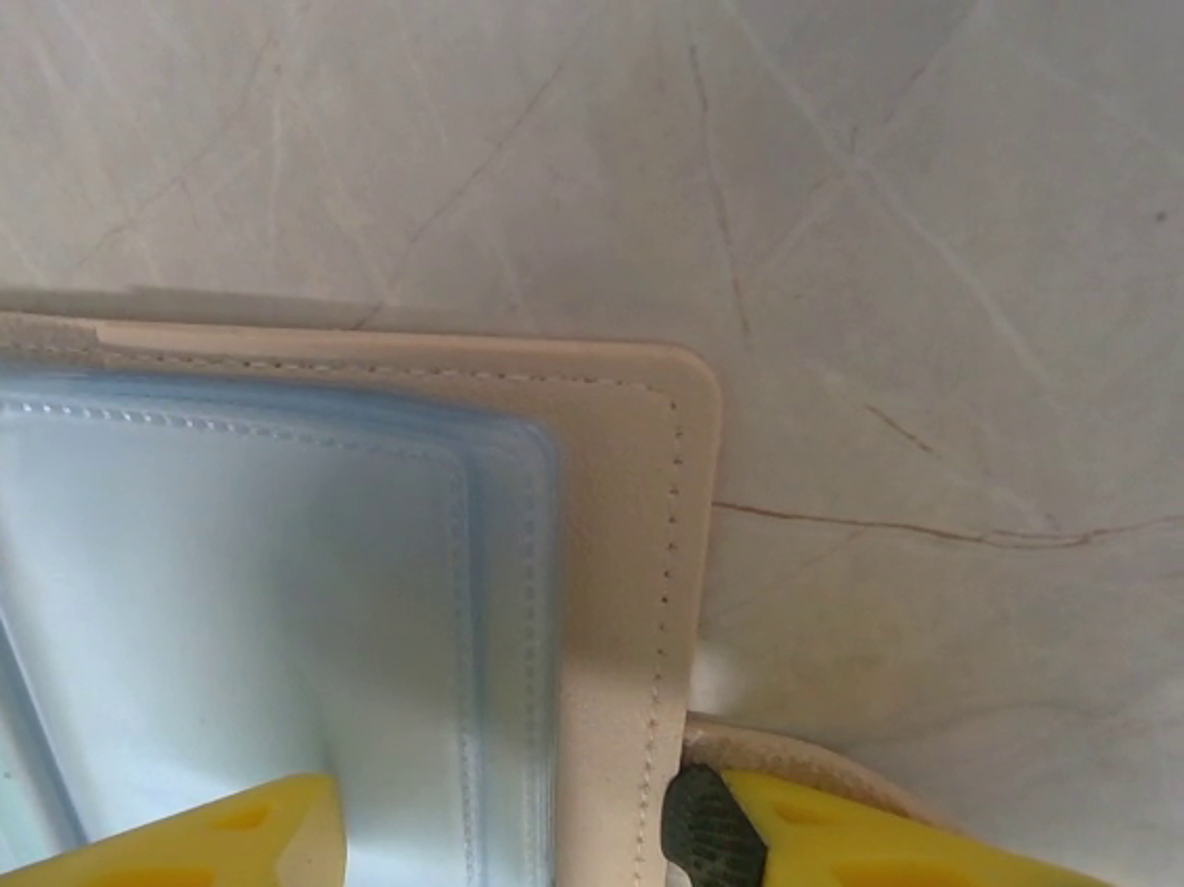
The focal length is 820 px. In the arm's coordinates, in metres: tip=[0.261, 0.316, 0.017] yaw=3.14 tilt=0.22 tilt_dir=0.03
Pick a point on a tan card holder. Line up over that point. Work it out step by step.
Tan card holder: at (632, 408)
Where the gripper would land: (518, 811)
Offset right in the picture ≈ 0.010 m
Offset up in the picture ≈ 0.048 m
Picture right, in the arm's axes = (cos(yaw), sin(yaw)) = (cos(3.14), sin(3.14)) = (-1.000, 0.002)
Picture up, in the arm's axes = (-sin(yaw), cos(yaw)) = (-0.002, -1.000)
Move = offset right · picture right + offset up · picture up = 0.010 · (-1.000, 0.002) + 0.048 · (-0.002, -1.000) = (-0.010, -0.048) m
New position = tip + move = (0.261, 0.316) + (-0.010, -0.048) = (0.251, 0.268) m
Length of the move = √((-0.010)² + (-0.048)²) = 0.049 m
Lined up before moving (within 0.02 m)? 0.049 ≥ 0.02, so no
